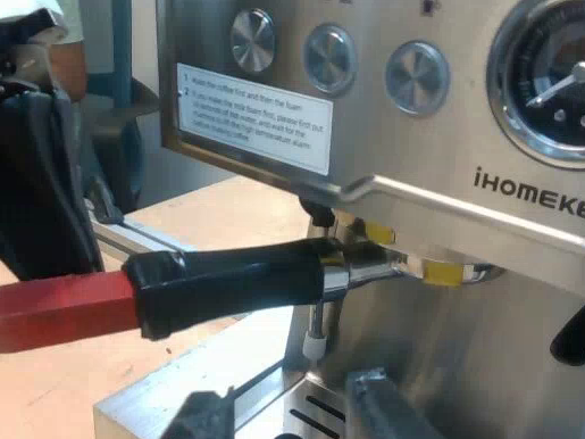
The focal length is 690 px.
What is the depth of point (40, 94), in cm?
23.8
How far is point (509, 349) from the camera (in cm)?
33.9
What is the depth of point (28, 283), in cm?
25.0
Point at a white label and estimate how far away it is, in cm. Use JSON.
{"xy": [282, 125], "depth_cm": 23.8}
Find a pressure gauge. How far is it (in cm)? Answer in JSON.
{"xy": [561, 58], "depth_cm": 17.8}
